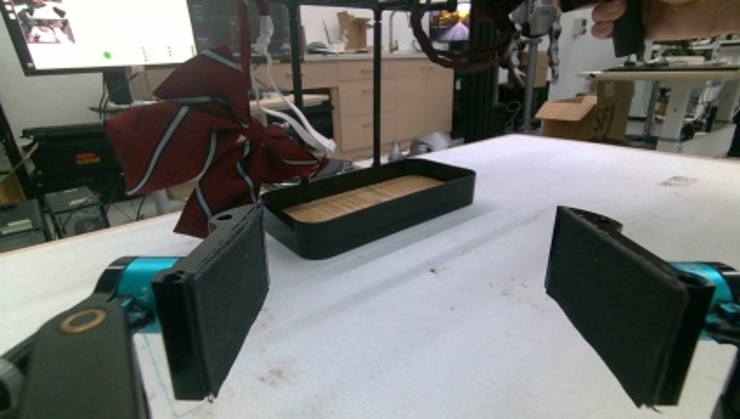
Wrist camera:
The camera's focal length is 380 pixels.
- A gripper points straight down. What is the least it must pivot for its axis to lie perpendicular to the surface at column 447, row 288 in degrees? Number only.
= 0
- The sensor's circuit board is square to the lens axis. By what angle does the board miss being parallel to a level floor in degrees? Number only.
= 68
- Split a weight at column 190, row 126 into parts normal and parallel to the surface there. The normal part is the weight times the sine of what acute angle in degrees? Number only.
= 10
